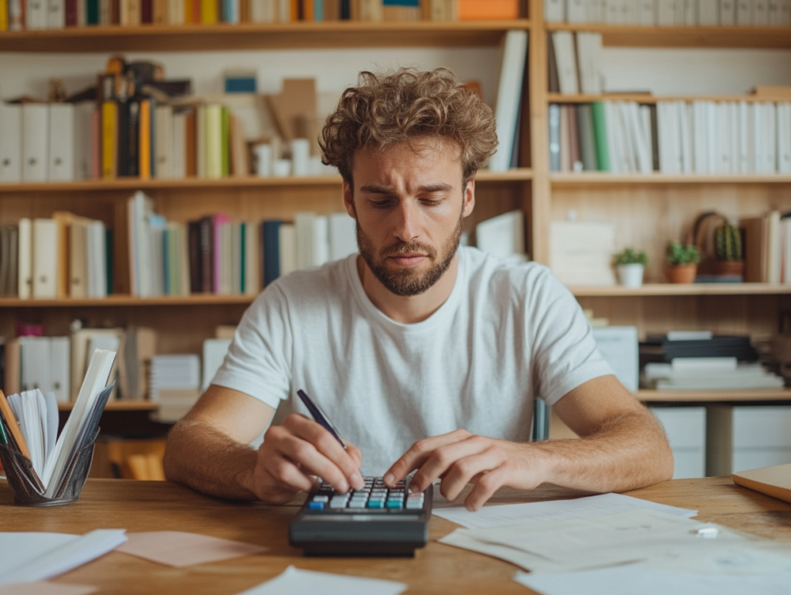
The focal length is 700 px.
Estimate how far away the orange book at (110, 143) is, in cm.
246.1
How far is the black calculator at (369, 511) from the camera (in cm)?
64.3
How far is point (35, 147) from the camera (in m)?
2.471
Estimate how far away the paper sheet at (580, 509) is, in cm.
77.8
